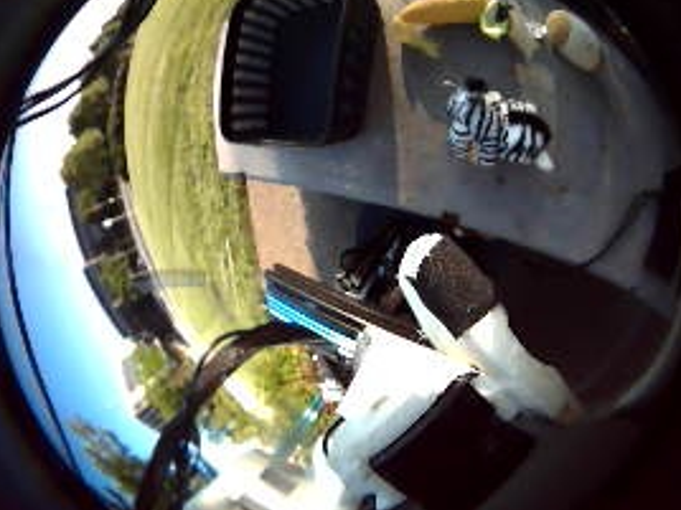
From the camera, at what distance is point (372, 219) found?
2.079 ft

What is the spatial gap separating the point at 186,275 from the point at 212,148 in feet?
4.120

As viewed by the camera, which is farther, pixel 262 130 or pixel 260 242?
pixel 260 242

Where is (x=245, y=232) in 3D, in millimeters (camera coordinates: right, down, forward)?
(-875, -200, 1658)

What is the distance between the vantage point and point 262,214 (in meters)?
1.437

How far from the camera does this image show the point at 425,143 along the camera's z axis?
294mm

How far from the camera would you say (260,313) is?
2.298 metres

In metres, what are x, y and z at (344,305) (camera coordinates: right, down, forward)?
(0.007, 0.091, 0.339)

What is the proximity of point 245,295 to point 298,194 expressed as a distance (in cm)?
171.1

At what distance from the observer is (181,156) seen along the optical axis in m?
1.797

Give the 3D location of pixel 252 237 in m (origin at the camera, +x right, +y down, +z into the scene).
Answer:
(-0.794, -0.153, 1.657)

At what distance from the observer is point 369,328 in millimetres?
306

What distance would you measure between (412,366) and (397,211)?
44.1cm

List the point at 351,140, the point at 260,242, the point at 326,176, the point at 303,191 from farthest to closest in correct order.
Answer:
the point at 260,242, the point at 303,191, the point at 326,176, the point at 351,140

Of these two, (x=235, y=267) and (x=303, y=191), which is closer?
(x=303, y=191)

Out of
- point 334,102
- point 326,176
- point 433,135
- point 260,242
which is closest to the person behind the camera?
point 334,102

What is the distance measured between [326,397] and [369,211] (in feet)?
2.173

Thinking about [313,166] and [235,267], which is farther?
[235,267]

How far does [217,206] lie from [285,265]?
0.999m

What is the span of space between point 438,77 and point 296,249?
1330 mm

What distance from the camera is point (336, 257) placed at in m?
1.259

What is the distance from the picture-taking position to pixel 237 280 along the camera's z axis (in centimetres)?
219.4

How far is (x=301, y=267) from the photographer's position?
1.493 m
